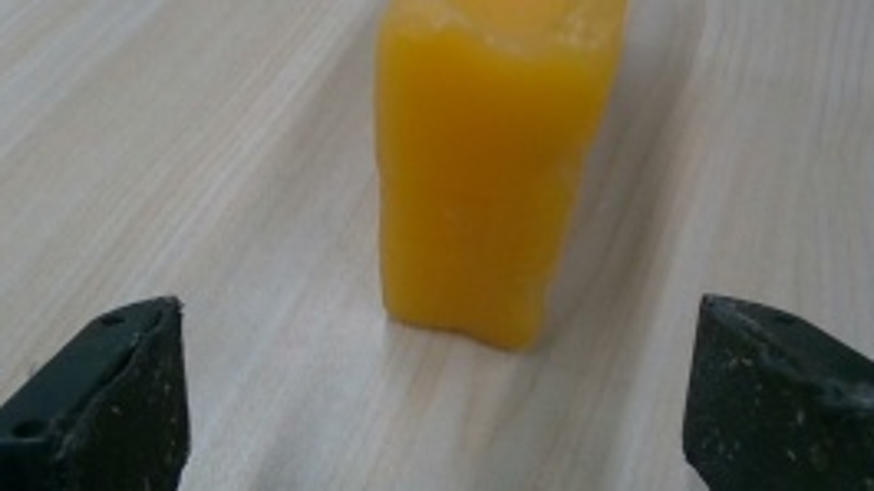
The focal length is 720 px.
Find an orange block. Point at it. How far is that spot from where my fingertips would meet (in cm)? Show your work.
Where the fingertips would meet: pixel (440, 334), depth ≈ 11.4 cm
Orange block: pixel (502, 18), depth ≈ 9.8 cm
Ahead = object depth - fingertip depth = 9.8 - 11.4 = -1.6 cm
Right of the fingertips ≈ 0.7 cm
Down from the fingertips ≈ -4.4 cm
Straight-line distance = √(ahead² + right² + down²) = √((-1.6)² + 0.7² + (-4.4)²) = 4.7 cm
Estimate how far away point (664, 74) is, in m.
0.192
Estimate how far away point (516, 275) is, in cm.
12.4
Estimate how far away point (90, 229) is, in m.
0.155
